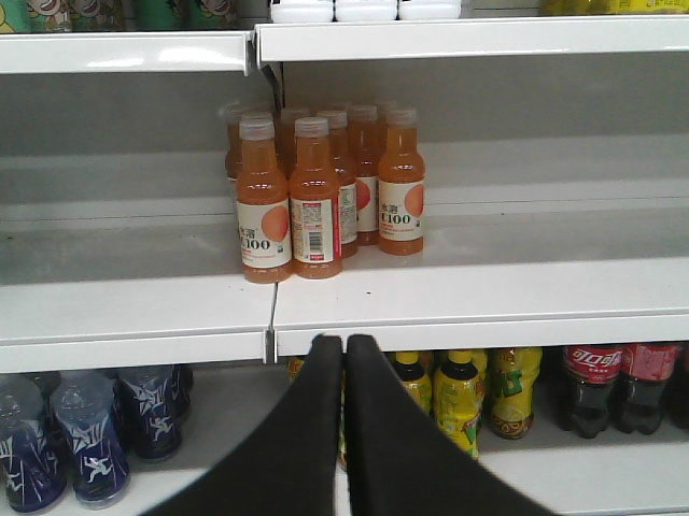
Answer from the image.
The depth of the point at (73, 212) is 85.7 cm.
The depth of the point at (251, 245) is 65.0 cm.
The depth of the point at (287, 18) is 53.0 cm.
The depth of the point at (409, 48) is 45.9 cm.
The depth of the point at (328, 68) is 80.3 cm.
